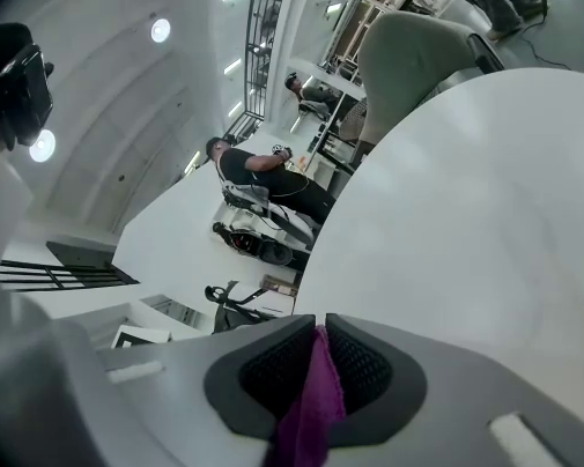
Operator: Please compare the point at (217, 199) and the point at (449, 230) and say which is nearer to the camera.
Robot: point at (449, 230)
Operator: Which is further off, the point at (274, 259) or the point at (208, 234)?
Robot: point at (208, 234)
Operator: Estimate the distance between the camera and the point at (193, 280). Report lengths in feet.
Robot: 9.4
